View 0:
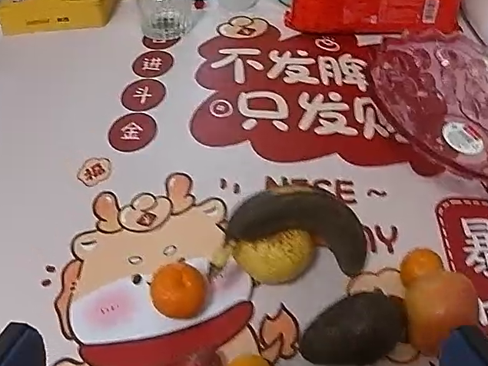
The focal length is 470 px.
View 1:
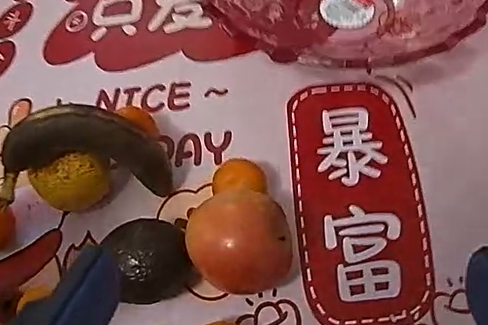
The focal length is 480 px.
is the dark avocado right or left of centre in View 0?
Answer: right
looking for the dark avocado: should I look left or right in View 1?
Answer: left
